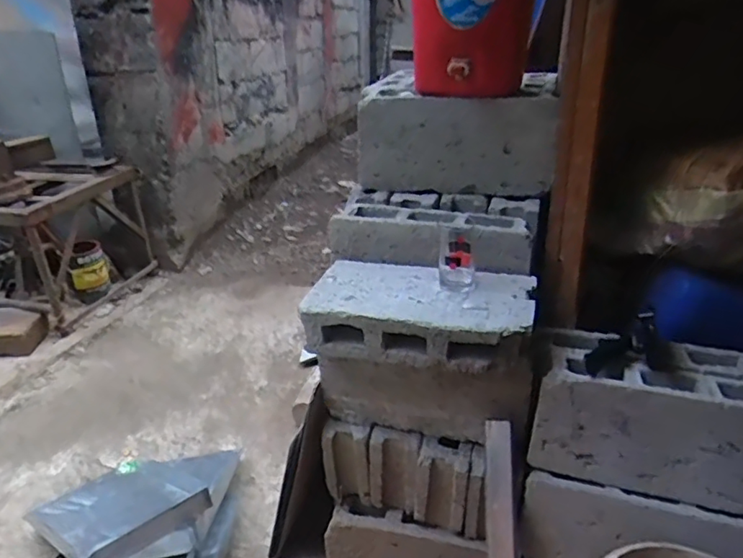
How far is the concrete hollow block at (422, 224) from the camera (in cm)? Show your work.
Endpoints: (330, 219), (536, 236)
Physical size ≈ 41.7 cm
Size in the image = √((536 - 330)² + (236 - 219)²) = 207 px
Focal length ≈ 560 px
Distance from the camera = focal length · physical size / size in the image = 560 · 41.7 / 207 = 112.8 cm
